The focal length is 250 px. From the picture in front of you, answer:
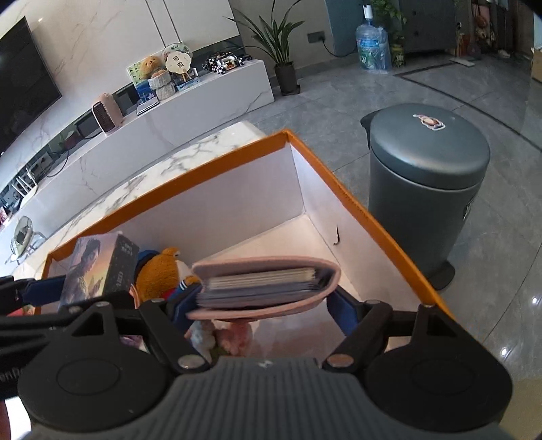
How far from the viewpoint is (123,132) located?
120.7cm

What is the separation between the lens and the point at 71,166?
3.760 ft

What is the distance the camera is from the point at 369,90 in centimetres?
138.1

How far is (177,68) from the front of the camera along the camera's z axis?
123.8cm

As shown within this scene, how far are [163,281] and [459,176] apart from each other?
423mm

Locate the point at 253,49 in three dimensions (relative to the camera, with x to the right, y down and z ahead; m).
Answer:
(-0.094, -1.248, 1.445)

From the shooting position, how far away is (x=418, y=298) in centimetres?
10.9

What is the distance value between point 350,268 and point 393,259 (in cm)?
8.7

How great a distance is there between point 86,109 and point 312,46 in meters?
1.717

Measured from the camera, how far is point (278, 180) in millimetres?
251

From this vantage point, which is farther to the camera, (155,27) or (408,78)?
(408,78)

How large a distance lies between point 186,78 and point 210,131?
38.6 cm

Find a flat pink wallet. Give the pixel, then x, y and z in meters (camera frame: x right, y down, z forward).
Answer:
(264, 283), at (-0.001, 0.023, 0.105)

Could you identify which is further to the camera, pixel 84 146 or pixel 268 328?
pixel 84 146

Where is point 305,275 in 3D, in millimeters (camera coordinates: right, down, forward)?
(16, 20, 107)

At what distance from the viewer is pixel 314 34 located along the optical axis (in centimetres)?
154.0

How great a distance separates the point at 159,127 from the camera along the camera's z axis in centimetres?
130.1

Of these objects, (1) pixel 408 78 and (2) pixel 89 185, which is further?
(1) pixel 408 78
